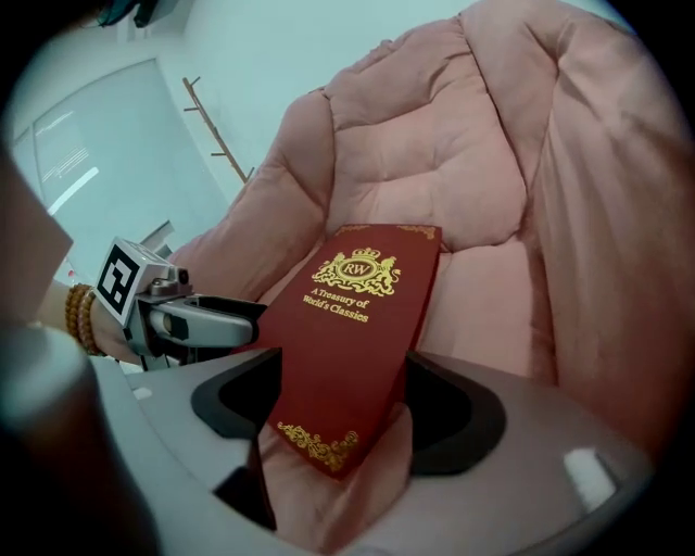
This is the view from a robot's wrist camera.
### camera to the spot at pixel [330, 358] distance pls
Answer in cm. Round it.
Approximately 13 cm.

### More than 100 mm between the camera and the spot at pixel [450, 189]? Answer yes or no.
Yes

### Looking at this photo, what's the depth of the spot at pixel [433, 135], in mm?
205 mm from the camera.

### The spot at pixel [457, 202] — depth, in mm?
It's about 187 mm away.

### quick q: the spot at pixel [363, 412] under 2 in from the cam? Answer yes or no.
No

